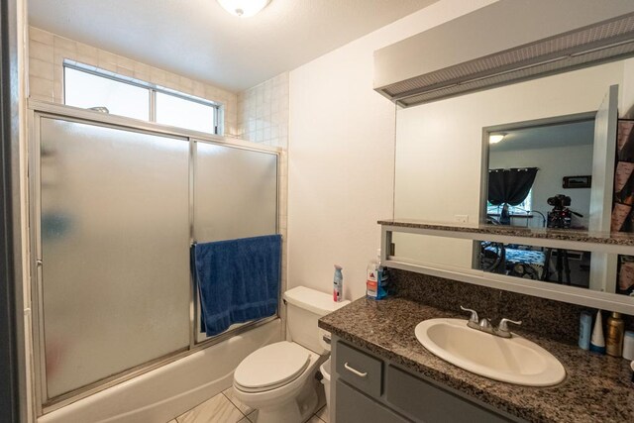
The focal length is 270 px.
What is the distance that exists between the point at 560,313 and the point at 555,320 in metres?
0.03

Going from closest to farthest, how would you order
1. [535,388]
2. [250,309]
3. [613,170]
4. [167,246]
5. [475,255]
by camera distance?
[535,388], [613,170], [475,255], [167,246], [250,309]

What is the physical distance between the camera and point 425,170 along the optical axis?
140 centimetres

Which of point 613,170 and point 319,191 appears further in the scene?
point 319,191

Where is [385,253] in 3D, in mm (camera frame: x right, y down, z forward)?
(354, 214, 1375)

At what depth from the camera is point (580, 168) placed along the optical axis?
986mm

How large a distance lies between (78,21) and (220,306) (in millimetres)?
1885

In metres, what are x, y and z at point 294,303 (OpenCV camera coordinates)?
(-0.16, 0.64, 1.86)

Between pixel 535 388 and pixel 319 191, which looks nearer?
pixel 535 388

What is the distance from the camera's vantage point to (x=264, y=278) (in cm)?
202

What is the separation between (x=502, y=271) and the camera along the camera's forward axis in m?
1.12

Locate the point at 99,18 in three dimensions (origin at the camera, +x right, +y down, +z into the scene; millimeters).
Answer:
(-1226, -1089, 1507)

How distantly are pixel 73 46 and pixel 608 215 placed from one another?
291cm

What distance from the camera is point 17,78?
1.19 feet

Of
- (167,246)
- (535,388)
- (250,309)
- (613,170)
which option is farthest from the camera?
(250,309)

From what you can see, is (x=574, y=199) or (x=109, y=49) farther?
(x=109, y=49)

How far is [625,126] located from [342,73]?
1.38 metres

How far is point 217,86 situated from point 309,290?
6.41 ft

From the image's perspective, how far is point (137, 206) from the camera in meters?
1.49

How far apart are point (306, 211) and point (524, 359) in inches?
57.8

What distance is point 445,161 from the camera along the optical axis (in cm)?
133

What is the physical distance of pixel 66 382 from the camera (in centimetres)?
130

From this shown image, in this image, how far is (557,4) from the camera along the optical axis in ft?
2.75
